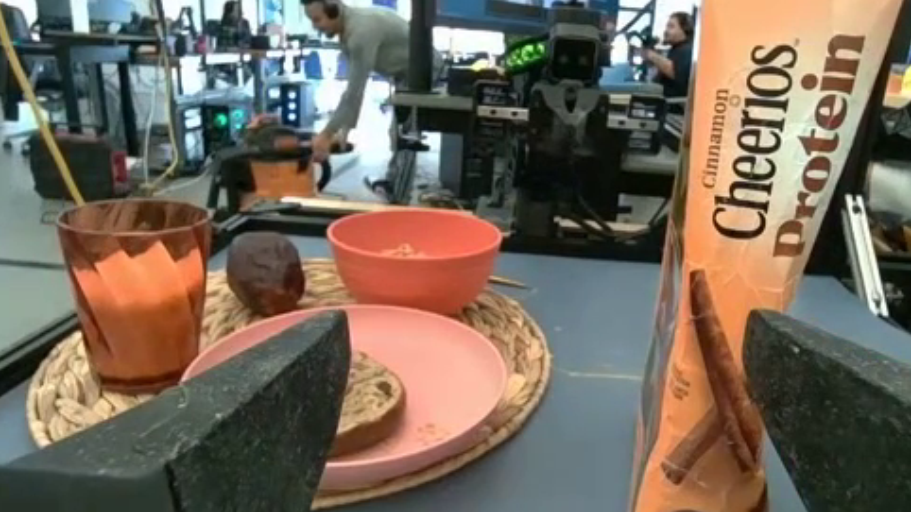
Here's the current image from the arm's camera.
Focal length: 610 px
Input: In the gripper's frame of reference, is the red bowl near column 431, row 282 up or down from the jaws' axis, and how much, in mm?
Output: 140 millimetres down
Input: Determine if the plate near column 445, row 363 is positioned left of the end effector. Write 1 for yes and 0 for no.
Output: 1
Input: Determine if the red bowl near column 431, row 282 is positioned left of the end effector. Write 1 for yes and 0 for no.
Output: 1
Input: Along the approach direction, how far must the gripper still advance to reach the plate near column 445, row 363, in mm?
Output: approximately 286 millimetres
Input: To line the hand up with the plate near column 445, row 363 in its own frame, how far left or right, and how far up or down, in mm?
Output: 50 millimetres left, 178 millimetres down
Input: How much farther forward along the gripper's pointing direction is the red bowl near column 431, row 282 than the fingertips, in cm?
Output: approximately 34.4 centimetres
